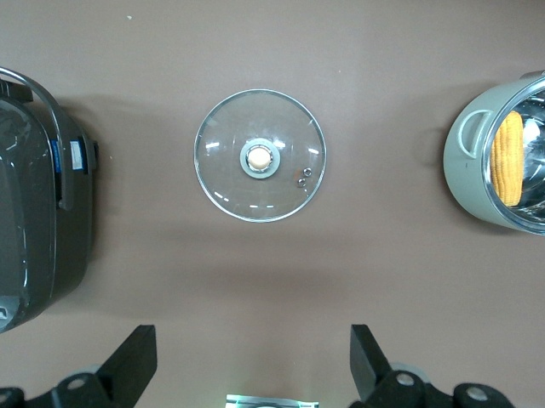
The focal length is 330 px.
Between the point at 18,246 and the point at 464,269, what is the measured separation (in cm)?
74.2

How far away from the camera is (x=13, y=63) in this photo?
0.574m

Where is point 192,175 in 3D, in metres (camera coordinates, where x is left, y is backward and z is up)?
(0.152, -0.610, 0.060)

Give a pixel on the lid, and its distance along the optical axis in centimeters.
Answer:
[227, 161], 60.5 centimeters

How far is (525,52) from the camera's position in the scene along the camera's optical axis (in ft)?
1.887

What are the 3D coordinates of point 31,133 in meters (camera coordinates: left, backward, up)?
(0.331, -0.443, 0.102)

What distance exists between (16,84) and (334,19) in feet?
1.633

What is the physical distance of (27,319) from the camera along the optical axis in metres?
0.477

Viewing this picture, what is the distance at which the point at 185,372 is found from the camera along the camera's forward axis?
67.4 centimetres

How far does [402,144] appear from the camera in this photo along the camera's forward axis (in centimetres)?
60.2

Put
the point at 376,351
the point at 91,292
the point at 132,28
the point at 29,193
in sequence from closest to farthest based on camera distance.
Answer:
the point at 376,351, the point at 29,193, the point at 132,28, the point at 91,292

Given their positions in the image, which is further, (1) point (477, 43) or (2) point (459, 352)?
(2) point (459, 352)

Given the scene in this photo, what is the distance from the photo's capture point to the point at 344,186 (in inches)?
24.17

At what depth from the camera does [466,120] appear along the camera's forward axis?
0.482 metres

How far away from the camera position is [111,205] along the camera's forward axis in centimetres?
61.8

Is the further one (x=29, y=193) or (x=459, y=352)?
(x=459, y=352)

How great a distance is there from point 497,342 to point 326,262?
39.4 cm

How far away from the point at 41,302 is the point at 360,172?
21.86 inches
